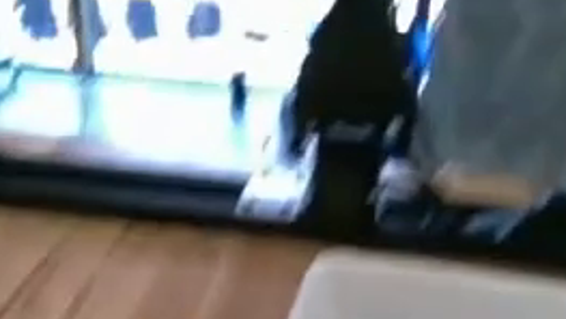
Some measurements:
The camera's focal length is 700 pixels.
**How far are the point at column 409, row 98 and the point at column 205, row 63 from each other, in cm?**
280.3 cm

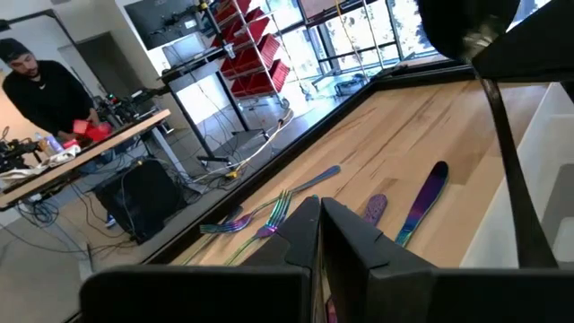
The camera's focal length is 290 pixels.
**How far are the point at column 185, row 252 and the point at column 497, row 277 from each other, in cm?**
39.5 cm

